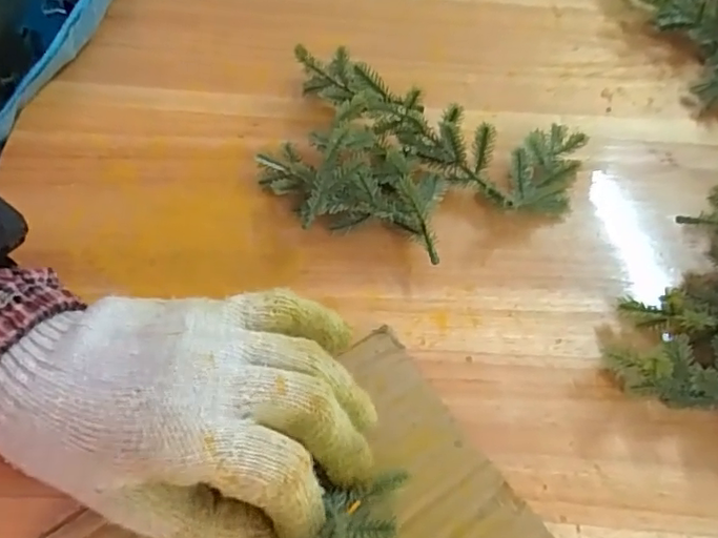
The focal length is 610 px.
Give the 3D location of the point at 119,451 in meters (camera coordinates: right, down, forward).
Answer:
(-0.080, 0.061, 0.202)

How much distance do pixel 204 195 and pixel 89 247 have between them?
68 millimetres

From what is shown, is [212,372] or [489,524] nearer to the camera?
[212,372]

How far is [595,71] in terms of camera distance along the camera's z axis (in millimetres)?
436

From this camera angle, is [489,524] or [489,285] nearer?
[489,524]

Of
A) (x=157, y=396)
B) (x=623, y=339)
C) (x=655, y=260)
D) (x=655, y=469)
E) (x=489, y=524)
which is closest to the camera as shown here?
(x=157, y=396)

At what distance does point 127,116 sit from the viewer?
37.5 cm

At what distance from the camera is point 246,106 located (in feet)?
1.27

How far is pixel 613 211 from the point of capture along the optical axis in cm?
36.4

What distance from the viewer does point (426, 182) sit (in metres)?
0.34

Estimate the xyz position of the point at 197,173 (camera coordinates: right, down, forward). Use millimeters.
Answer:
(-95, -56, 357)

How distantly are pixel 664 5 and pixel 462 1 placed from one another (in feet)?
0.47

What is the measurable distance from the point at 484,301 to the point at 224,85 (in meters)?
0.22

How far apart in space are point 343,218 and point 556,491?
168 mm

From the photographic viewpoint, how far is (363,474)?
245mm

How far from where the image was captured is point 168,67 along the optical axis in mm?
402

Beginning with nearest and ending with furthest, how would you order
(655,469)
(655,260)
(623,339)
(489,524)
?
(489,524) → (655,469) → (623,339) → (655,260)

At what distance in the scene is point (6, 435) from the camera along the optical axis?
0.22m

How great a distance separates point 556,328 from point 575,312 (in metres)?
0.02

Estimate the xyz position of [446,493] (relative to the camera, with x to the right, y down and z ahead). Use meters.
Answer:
(0.037, 0.096, 0.262)

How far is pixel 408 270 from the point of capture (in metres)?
0.33

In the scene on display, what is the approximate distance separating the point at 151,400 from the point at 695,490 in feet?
0.79
